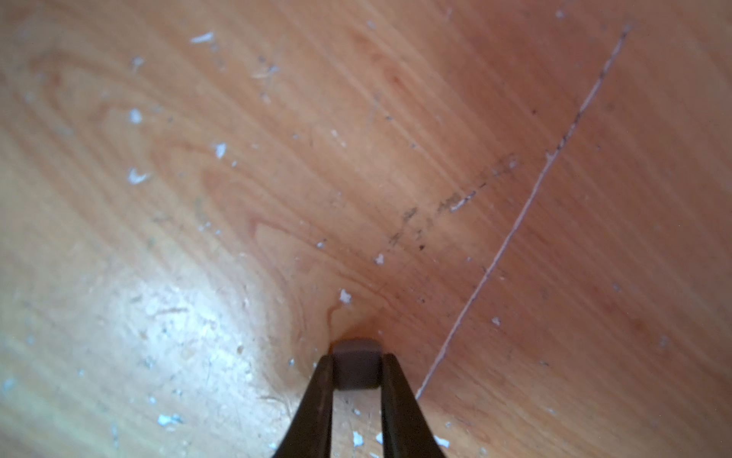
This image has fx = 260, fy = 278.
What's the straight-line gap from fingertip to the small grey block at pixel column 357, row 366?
~2 millimeters
